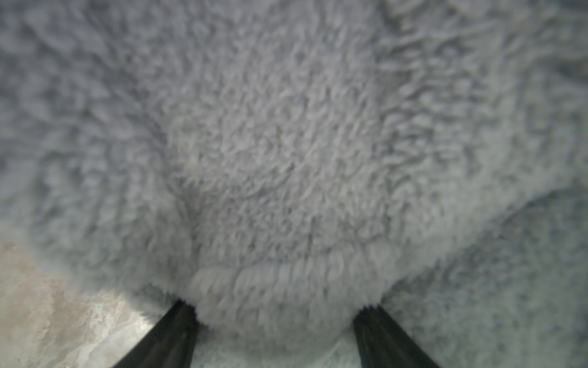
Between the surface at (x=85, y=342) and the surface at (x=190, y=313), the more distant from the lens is the surface at (x=85, y=342).
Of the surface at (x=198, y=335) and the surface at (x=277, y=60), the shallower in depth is the surface at (x=277, y=60).
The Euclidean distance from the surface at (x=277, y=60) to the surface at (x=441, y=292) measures 10 centimeters.
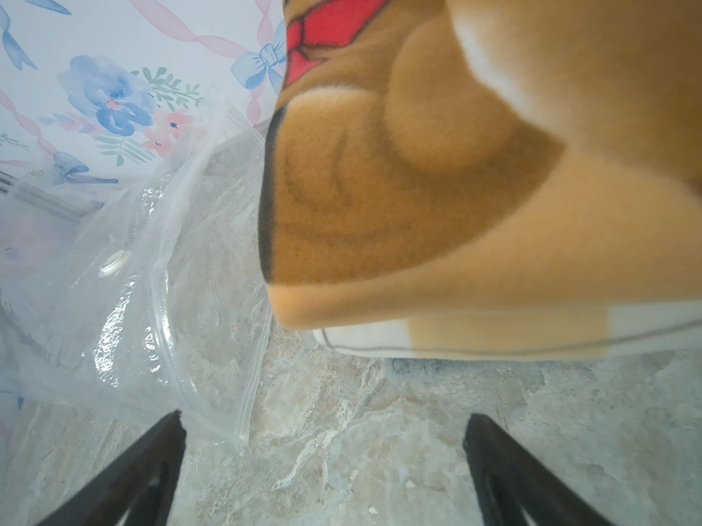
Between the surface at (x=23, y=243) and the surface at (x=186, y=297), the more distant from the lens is the surface at (x=23, y=243).
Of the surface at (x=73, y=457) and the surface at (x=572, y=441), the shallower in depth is the surface at (x=572, y=441).
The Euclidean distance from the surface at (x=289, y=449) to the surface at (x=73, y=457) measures 41 centimeters.
